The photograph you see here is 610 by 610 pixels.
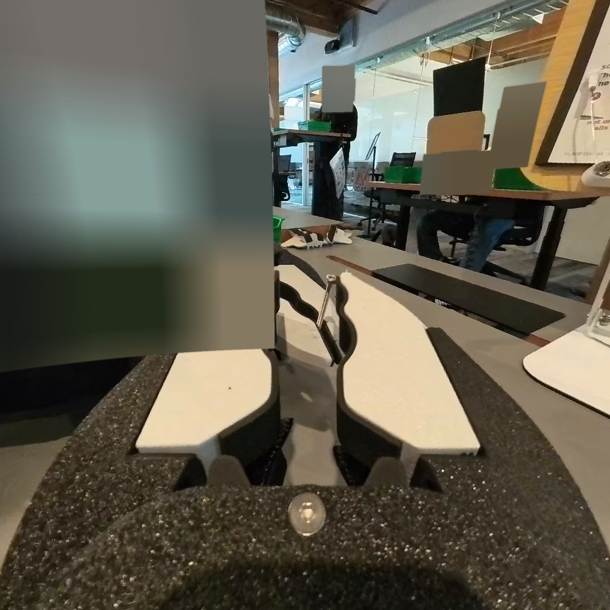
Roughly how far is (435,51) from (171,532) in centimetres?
570.0

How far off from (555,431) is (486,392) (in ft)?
0.661

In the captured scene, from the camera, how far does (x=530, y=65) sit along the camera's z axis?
3716 mm

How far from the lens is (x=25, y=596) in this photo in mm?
44

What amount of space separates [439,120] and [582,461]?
204.5cm

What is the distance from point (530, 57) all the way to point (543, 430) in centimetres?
537.4

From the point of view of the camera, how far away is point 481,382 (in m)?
0.076

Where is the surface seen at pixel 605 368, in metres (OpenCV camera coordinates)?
(0.267, 0.057, 0.275)

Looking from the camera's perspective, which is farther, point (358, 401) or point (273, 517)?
point (358, 401)

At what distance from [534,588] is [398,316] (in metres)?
0.066

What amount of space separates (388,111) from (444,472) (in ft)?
18.364

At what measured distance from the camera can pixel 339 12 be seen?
4.883 meters

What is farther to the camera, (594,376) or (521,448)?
(594,376)

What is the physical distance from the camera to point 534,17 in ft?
11.173

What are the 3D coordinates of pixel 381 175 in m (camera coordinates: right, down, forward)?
(1.180, -1.993, 4.755)

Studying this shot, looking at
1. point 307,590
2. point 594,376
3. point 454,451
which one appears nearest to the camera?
point 307,590

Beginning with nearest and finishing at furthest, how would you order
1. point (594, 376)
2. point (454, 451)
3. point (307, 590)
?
point (307, 590), point (454, 451), point (594, 376)

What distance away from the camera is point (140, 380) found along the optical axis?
0.252 ft

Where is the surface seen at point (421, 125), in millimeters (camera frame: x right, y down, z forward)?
(1635, -2512, 4289)

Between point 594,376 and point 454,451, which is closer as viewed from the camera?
point 454,451

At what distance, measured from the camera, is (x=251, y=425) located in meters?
0.067

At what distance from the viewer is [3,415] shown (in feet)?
0.742

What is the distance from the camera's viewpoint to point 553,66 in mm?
286
